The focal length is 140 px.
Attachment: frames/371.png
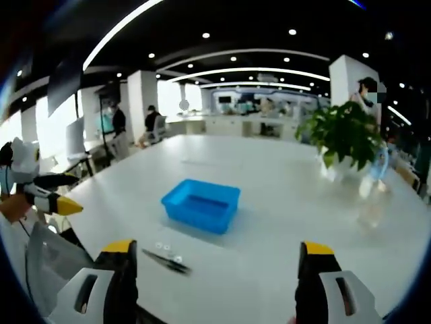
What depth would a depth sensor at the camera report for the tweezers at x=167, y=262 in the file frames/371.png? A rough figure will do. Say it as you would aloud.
twenty-two centimetres

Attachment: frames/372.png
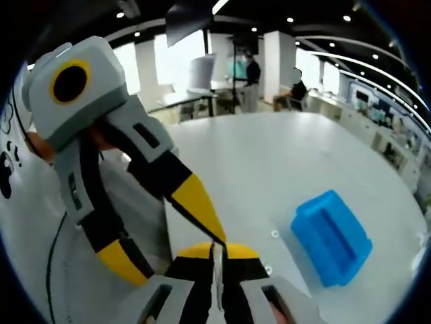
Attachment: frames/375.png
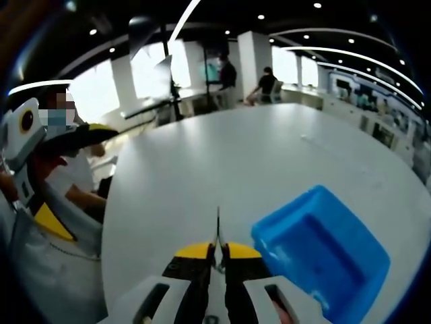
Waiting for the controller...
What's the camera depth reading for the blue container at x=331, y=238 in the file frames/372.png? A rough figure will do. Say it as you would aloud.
twenty centimetres

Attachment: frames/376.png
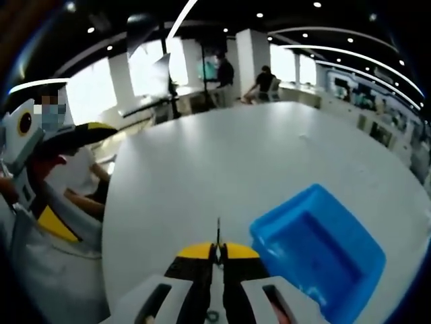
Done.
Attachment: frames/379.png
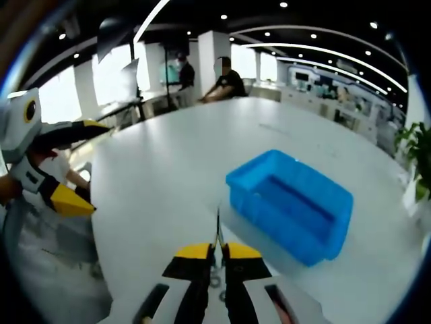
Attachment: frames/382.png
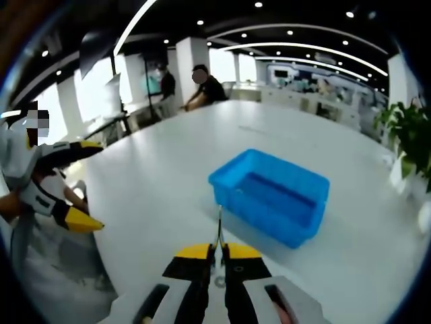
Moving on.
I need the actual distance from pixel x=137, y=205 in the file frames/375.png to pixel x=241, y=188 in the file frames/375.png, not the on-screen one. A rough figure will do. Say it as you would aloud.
twenty centimetres

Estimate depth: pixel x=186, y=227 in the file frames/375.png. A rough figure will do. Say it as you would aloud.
twenty centimetres

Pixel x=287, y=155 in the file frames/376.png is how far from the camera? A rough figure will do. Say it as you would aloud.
thirty-two centimetres

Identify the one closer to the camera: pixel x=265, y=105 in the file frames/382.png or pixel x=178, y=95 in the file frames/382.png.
pixel x=265, y=105 in the file frames/382.png

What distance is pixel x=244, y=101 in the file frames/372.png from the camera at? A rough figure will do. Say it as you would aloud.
two hundred twelve centimetres

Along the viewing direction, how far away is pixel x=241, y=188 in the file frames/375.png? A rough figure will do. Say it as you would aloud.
twenty-five centimetres

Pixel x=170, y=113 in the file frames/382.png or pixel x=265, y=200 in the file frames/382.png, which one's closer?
pixel x=265, y=200 in the file frames/382.png

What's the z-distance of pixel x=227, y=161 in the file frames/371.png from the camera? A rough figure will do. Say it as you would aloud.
fifty-nine centimetres

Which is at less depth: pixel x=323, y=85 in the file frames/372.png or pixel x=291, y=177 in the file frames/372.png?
pixel x=291, y=177 in the file frames/372.png

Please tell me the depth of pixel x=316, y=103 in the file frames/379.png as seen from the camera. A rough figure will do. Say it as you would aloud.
one hundred seventy-four centimetres

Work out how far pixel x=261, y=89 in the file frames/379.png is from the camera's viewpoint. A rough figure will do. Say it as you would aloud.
two hundred eighty-one centimetres

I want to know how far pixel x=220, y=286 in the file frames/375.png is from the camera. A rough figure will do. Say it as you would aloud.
thirteen centimetres

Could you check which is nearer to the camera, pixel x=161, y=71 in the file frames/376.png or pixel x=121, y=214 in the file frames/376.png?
pixel x=121, y=214 in the file frames/376.png

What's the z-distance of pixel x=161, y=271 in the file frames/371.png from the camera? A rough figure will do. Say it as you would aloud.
twenty centimetres

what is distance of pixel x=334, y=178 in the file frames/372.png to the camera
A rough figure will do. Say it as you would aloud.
thirty-three centimetres

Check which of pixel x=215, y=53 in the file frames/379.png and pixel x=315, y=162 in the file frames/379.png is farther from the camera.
pixel x=215, y=53 in the file frames/379.png

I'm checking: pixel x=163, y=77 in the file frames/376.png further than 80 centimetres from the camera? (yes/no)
no

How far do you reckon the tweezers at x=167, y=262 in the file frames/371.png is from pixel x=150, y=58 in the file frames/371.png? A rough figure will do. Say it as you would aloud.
three hundred sixty-three centimetres

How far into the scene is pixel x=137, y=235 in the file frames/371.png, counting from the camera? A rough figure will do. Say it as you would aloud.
twenty-seven centimetres

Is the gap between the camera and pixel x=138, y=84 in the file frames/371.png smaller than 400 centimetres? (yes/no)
yes

